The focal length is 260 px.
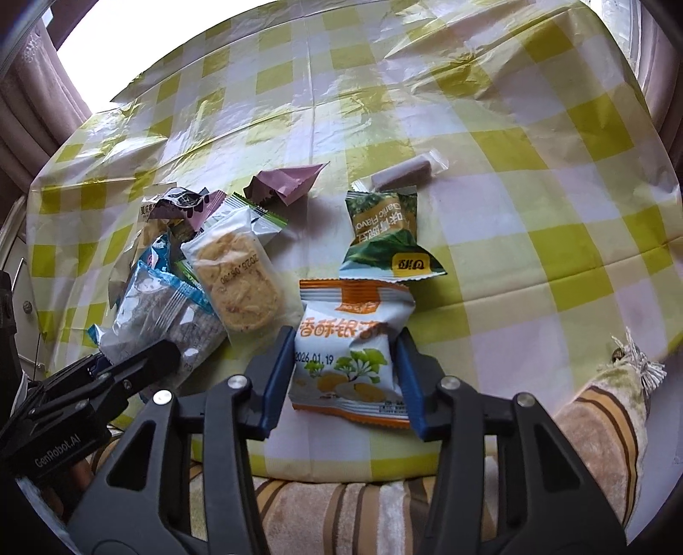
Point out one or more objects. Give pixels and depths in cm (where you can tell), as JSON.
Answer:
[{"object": "green garlic-flavour foil packet", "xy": [384, 230], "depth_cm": 13.6}, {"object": "ginkgo sprig", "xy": [348, 354], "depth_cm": 10.0}, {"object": "small clear-wrapped mauve bar", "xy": [406, 172]}]

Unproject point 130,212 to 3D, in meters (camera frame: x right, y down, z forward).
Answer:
(-0.303, -0.075, 0.272)

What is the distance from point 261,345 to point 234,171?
18.3 centimetres

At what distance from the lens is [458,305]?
0.128 meters

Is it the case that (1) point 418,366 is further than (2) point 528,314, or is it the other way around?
(2) point 528,314

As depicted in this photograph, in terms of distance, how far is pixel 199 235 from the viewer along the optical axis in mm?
148

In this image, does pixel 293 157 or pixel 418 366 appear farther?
pixel 293 157

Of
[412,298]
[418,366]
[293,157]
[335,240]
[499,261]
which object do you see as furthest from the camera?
[293,157]

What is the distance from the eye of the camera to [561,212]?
0.447 ft

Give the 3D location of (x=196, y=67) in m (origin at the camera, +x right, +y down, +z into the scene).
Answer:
(-0.275, -0.366, 0.318)

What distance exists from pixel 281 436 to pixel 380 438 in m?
0.052

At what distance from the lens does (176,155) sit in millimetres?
297

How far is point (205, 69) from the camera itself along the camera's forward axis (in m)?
0.316

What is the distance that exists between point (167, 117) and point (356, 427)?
0.509 m

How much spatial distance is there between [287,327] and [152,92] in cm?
57.0

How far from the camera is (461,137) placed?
7.47 inches

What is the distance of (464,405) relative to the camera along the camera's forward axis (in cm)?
6.4

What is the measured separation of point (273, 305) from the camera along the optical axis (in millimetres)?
135
